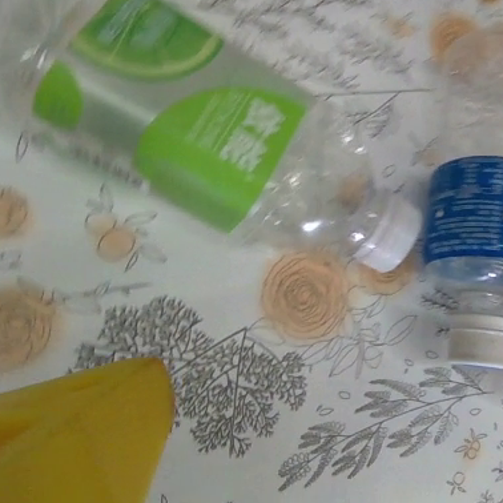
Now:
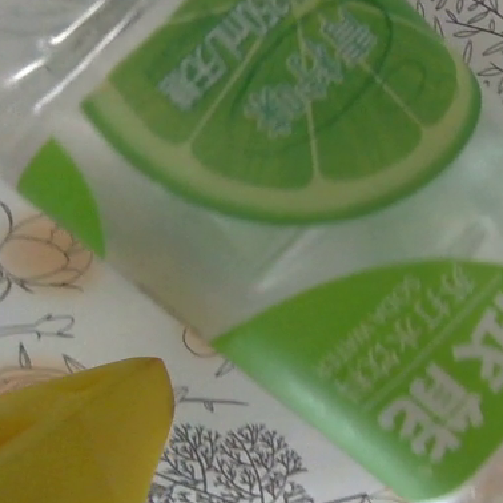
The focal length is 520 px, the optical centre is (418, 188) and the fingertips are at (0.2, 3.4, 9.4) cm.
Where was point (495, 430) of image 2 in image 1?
[274, 152]
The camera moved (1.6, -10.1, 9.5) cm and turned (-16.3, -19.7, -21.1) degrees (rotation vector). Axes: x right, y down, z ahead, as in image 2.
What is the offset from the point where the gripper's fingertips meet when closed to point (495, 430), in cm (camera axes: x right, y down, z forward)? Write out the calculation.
Match in image 1: (274, 152)
Lens distortion: small
Corrected for the turn = (274, 152) rotated by (16.3, 19.7, 21.1) degrees = (502, -18)
Shift in y = -18 - 430 = -448 px
Pixels from centre = -18 - 188 = -206 px
Depth = (focal length * move down - pixels from centre * move ahead) / shift = (520 * (-10.1) - (-206) * 9.5) / (-448) = (-5252 - (-1957)) / (-448) = -3295 / (-448) = 7.4 cm
Right of the camera = (x - centre x) * depth / focal length = (495 - 418) * 7.4 / 520 = 1.1 cm
Down from the camera = (y - centre y) * depth / focal length = (430 - 188) * 7.4 / 520 = 3.4 cm
Offset = (right, down, depth) - fingertips = (1.1, 3.4, 7.4) - (0.2, 3.4, 9.4) = (0.9, 0.0, -2.0) cm
Is that point where the fingertips would close? yes
